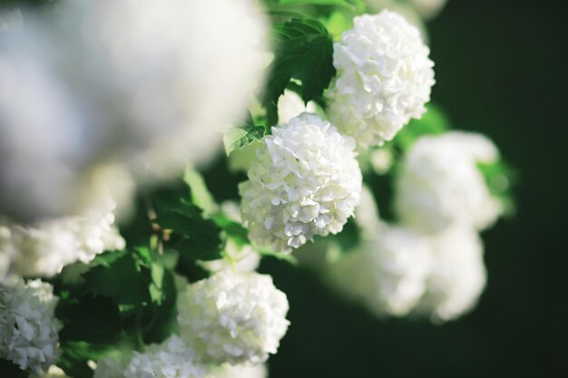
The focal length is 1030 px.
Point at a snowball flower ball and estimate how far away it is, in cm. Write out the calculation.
Location: (300, 184)
Edges: (262, 246), (335, 128)
Apparent size = sqrt((335 - 262)**2 + (246 - 128)**2) = 139 px
Real size ~ 6.8 cm
Distance from the camera = focal length * real size / apparent size = 1030 * 6.8 / 139 = 50.4 cm
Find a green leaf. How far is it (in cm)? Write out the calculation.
Location: (300, 60)
Edges: (273, 107), (314, 20)
Apparent size = sqrt((314 - 273)**2 + (107 - 20)**2) = 96 px
Real size ~ 5.0 cm
Distance from the camera = focal length * real size / apparent size = 1030 * 5.0 / 96 = 53.6 cm
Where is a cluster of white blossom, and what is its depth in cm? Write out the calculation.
Location: (426, 233)
Edges: (381, 315), (477, 135)
Apparent size = sqrt((477 - 381)**2 + (315 - 135)**2) = 204 px
Real size ~ 14.5 cm
Distance from the camera = focal length * real size / apparent size = 1030 * 14.5 / 204 = 73.2 cm
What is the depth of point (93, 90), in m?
0.385
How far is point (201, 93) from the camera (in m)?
0.390
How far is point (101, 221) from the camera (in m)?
0.492
